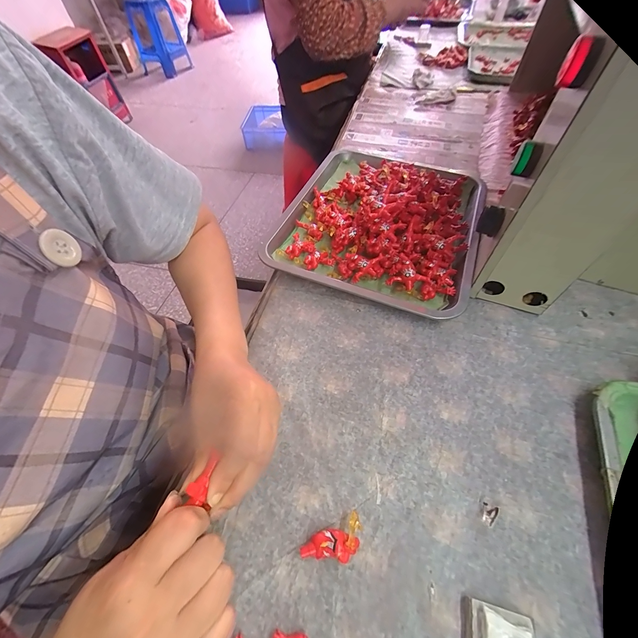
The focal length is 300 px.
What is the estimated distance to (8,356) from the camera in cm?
16.7

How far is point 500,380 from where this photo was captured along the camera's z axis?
298 millimetres

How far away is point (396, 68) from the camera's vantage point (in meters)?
0.845

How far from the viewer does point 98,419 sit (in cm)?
21.7

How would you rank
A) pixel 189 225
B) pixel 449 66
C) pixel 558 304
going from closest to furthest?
pixel 189 225 → pixel 558 304 → pixel 449 66

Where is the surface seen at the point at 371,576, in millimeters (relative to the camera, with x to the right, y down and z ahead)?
(38, 186, 213)

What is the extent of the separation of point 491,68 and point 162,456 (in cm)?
119.9

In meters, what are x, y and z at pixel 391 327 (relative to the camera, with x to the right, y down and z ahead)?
(0.082, 0.010, 0.335)

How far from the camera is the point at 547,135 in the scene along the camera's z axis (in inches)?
11.22

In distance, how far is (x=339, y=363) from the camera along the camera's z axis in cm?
31.1

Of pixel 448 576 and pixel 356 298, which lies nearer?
pixel 448 576

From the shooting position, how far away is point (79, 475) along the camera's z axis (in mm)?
209

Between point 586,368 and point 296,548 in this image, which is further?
point 586,368

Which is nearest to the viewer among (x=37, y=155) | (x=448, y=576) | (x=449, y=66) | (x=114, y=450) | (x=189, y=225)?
(x=37, y=155)

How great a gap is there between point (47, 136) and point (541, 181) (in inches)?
13.94

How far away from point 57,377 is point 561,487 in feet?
1.268

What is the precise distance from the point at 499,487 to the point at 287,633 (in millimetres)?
190

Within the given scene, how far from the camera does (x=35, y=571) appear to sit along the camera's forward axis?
20.4cm

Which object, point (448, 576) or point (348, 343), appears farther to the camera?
point (348, 343)

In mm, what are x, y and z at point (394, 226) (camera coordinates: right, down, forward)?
(94, -116, 369)

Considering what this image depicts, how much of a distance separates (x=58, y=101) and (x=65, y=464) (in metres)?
0.227

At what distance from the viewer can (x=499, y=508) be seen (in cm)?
23.4
